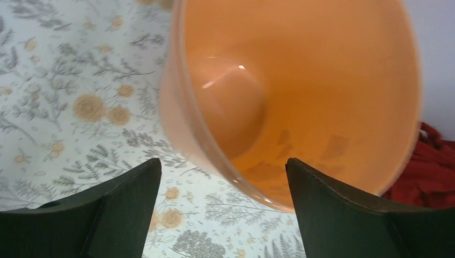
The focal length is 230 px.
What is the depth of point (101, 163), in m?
0.326
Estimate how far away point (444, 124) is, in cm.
55.4
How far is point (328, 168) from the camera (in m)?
0.251
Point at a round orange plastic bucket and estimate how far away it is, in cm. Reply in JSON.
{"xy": [300, 80], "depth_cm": 31.5}
